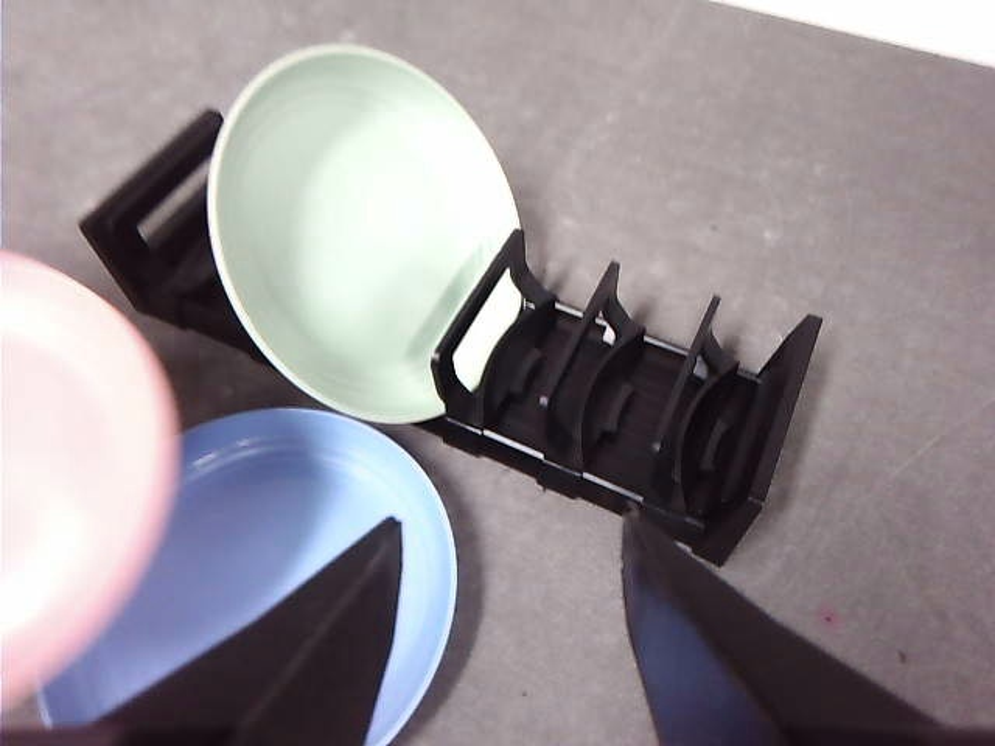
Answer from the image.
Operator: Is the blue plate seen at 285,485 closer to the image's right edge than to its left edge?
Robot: no
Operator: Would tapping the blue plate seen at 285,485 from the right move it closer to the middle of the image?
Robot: no
